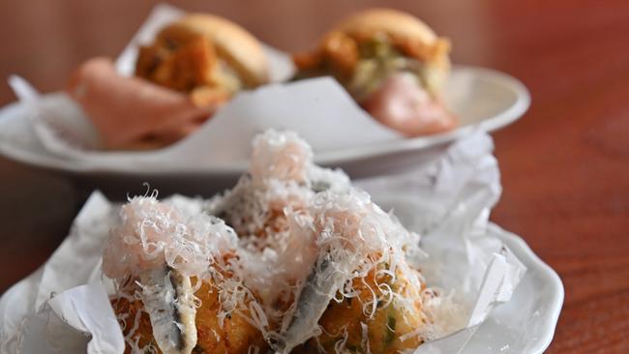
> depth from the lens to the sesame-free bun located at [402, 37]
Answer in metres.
Depth: 0.707 metres.
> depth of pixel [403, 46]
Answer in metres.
Depth: 0.703 metres.
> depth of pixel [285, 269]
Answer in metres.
Depth: 0.455 metres.
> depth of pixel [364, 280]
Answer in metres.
Depth: 0.445 metres.
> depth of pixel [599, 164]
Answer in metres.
Depth: 0.626 metres.
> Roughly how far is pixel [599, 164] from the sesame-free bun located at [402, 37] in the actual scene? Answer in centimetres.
Estimated: 13.0 centimetres.
